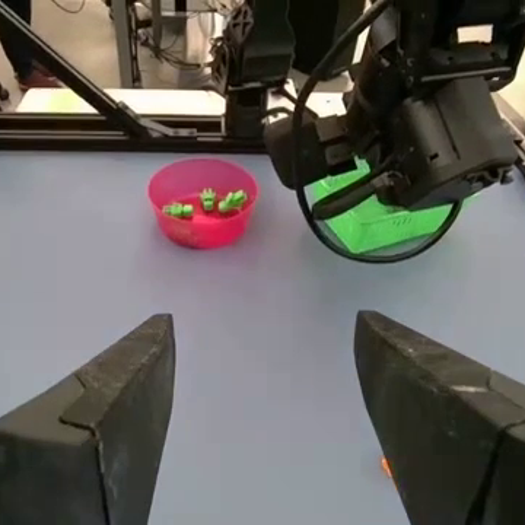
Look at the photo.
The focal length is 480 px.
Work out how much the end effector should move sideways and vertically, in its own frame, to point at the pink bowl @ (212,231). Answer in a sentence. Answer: Shift 1.7 centimetres left and 8.6 centimetres down.
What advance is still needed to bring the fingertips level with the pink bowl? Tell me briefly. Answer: 36.5 centimetres more.
